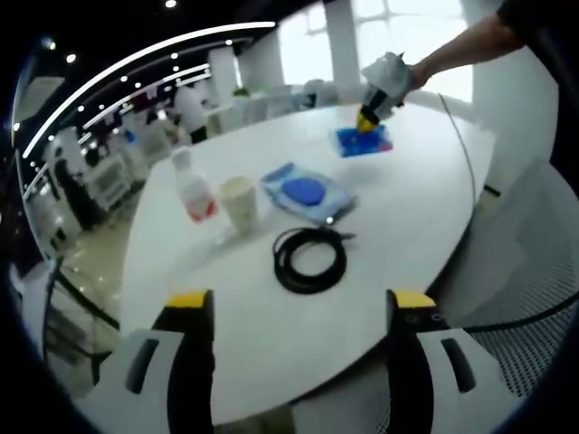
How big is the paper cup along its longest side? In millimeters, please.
around 101 millimetres

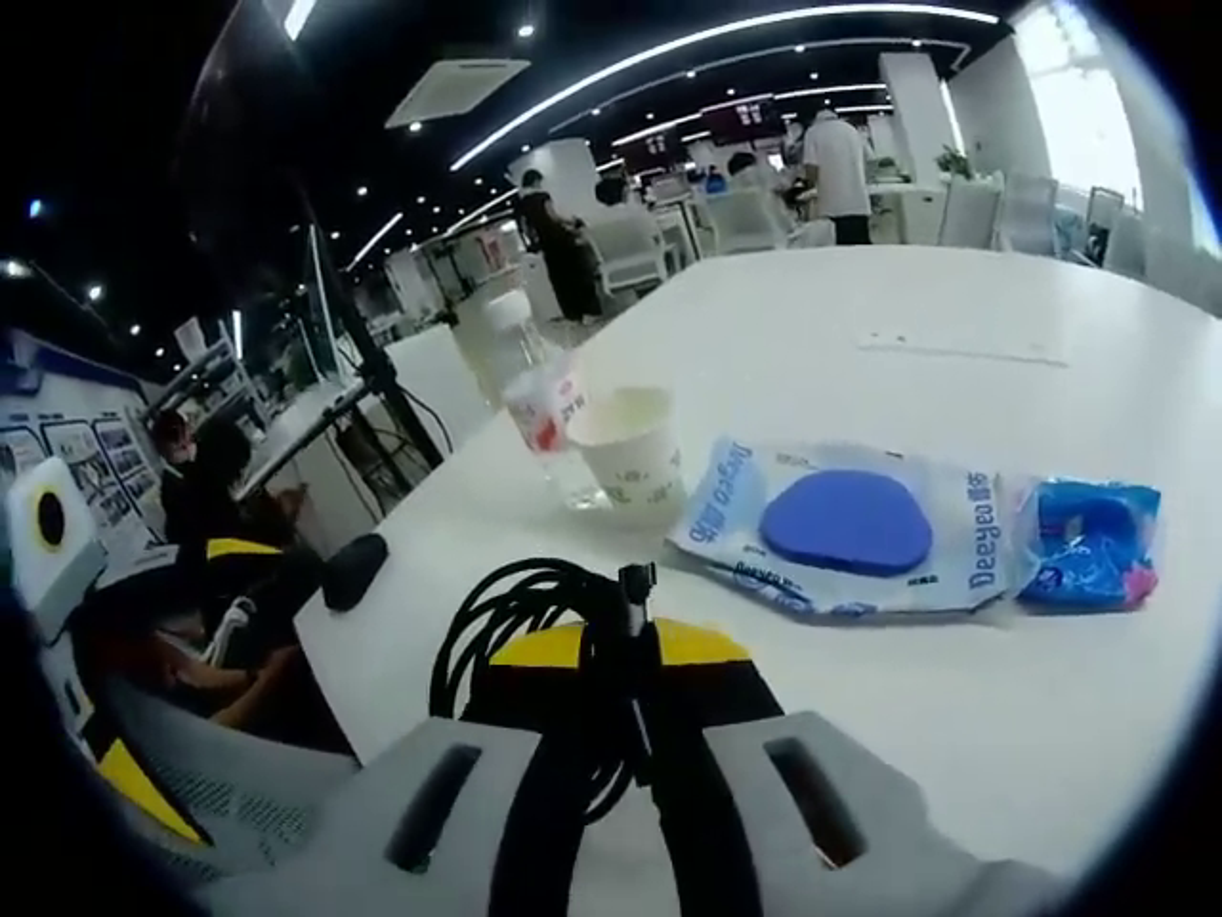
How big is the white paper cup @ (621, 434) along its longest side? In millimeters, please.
around 89 millimetres

